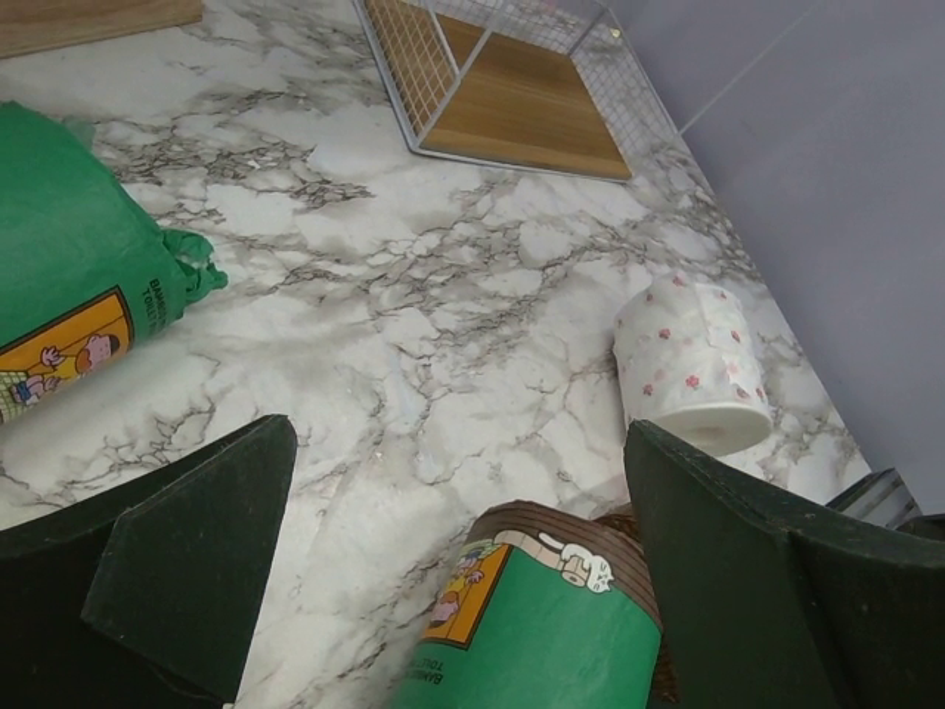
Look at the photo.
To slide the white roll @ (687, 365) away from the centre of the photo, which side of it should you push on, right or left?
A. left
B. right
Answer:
A. left
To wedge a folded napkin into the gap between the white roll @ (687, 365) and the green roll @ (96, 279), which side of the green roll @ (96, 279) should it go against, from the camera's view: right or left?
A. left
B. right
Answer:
B. right
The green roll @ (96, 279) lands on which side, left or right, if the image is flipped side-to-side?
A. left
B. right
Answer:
B. right
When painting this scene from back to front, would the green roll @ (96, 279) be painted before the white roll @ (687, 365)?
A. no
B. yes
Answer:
A. no
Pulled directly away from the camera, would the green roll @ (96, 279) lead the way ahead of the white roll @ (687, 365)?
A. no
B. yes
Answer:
A. no
